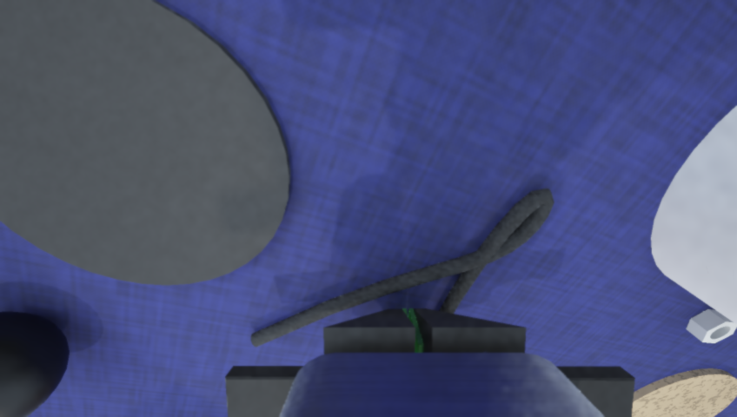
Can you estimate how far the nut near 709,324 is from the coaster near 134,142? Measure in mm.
267 millimetres

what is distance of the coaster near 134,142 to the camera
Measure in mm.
81 millimetres

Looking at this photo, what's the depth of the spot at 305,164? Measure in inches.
3.7 inches

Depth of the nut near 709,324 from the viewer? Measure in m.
0.151 metres

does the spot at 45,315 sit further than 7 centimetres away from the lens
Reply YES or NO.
YES

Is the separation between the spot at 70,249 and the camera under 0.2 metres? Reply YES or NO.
YES

